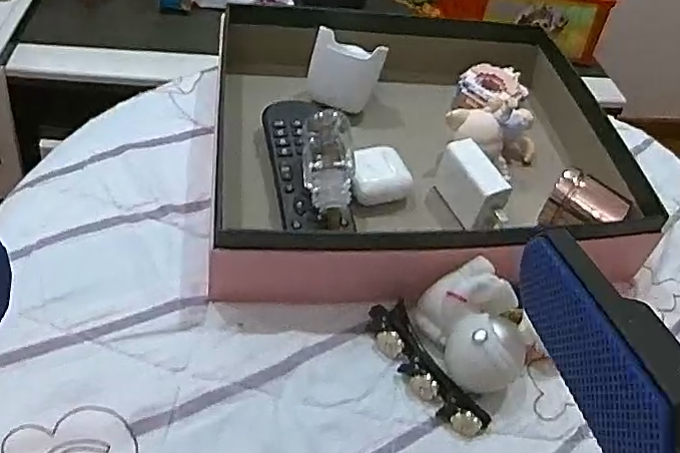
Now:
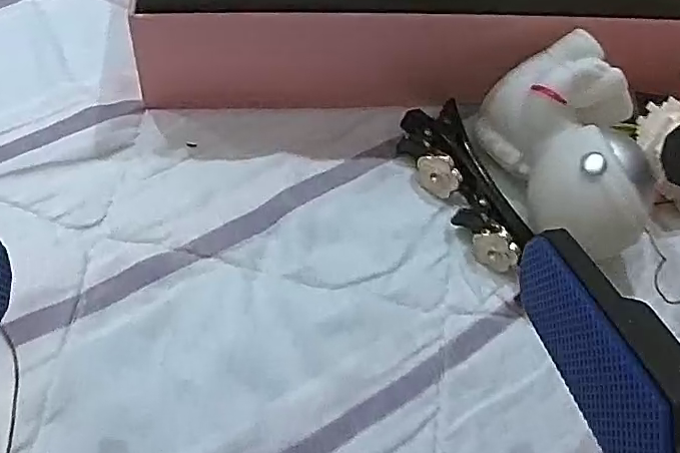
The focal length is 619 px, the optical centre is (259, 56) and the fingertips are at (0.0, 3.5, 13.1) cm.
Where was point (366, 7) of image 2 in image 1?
[349, 248]
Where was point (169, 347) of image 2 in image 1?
[229, 438]
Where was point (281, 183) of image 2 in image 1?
[294, 347]
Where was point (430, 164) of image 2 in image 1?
[384, 337]
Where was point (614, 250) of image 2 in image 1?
[501, 385]
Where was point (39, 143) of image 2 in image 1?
[143, 319]
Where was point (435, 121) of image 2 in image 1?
[389, 312]
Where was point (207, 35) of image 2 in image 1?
[252, 262]
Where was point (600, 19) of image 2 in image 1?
[499, 248]
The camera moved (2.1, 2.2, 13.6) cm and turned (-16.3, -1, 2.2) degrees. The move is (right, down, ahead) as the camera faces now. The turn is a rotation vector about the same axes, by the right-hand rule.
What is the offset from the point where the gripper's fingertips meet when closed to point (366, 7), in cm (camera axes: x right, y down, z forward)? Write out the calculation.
In image 1: (349, 248)
Lens distortion: too large to triangulate
Estimated depth ≈ 18.1 cm
Right of the camera = (x - centre x) · depth / focal length = (366 - 259) · 18.1 / 619 = 3.1 cm
Down from the camera = (y - centre y) · depth / focal length = (7 - 56) · 18.1 / 619 = -1.4 cm
Offset = (right, down, depth) - fingertips = (3.1, -1.4, 18.1) - (0.0, 3.5, 13.1) = (3.1, -4.9, 5.0) cm
Between the fingers? no
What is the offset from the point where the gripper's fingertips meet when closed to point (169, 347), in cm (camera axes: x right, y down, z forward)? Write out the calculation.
In image 1: (229, 438)
Lens distortion: too large to triangulate
Estimated depth ≈ 15.7 cm
Right of the camera ≈ -2.5 cm
Down from the camera ≈ 8.1 cm
Offset = (right, down, depth) - fingertips = (-2.5, 8.1, 15.7) - (0.0, 3.5, 13.1) = (-2.5, 4.6, 2.6) cm
Between the fingers? no
